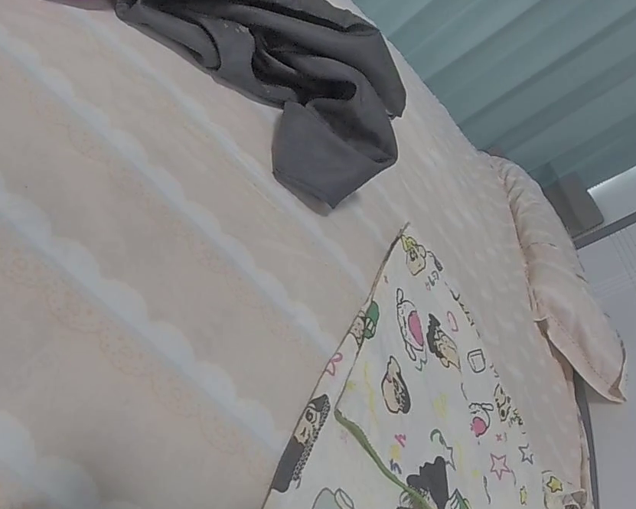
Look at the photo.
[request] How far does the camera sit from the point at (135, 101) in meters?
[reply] 0.222m.
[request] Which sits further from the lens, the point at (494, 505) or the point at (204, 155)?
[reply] The point at (494, 505).
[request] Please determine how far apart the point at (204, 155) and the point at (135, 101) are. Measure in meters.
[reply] 0.055m.
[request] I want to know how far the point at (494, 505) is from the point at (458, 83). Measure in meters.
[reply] 1.435m.
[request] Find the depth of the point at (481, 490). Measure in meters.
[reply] 0.305m.
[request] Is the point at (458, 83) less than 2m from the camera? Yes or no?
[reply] Yes.
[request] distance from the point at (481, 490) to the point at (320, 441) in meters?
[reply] 0.199m.
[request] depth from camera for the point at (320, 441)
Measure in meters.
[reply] 0.206m.
